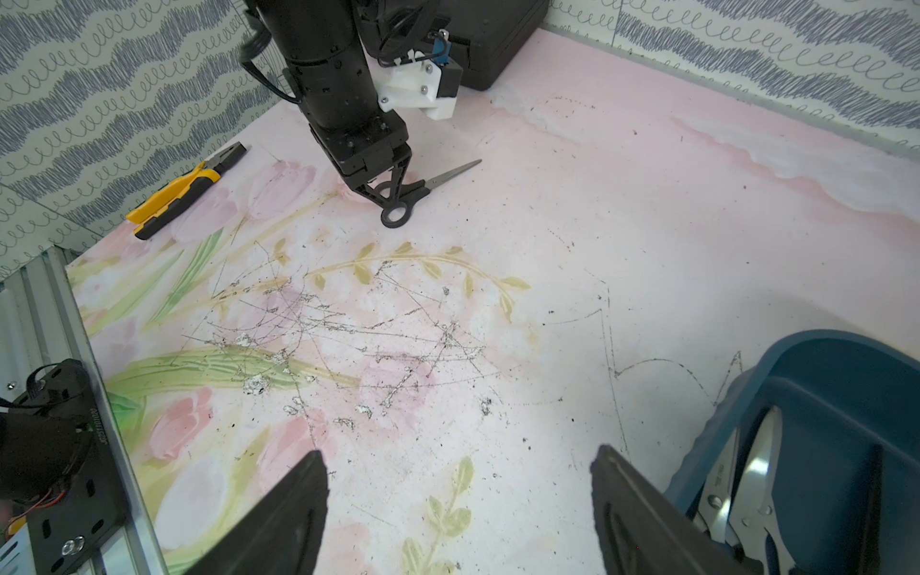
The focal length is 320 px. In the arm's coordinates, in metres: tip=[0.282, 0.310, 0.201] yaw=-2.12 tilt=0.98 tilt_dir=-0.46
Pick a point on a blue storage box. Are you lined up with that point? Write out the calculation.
Blue storage box: at (820, 344)
Going straight down, the gripper lands at: (487, 471)
Gap right in the picture ~ 0.223 m
Gap up in the picture ~ 0.069 m
Picture right, in the arm's axes = (cos(yaw), sin(yaw)) = (cos(-2.12), sin(-2.12)) = (-0.522, -0.853)
Picture up, in the arm's axes = (-sin(yaw), cos(yaw)) = (0.853, -0.522)
Move = gap right * picture right + gap up * picture up = 0.223 * (-0.522, -0.853) + 0.069 * (0.853, -0.522) = (-0.058, -0.226) m
New position = tip + move = (0.282, 0.310) + (-0.058, -0.226) = (0.224, 0.084) m
Length of the move = sqrt((-0.058)**2 + (-0.226)**2) = 0.233 m
Lined up (within 0.02 m)? 0.233 >= 0.02, so no
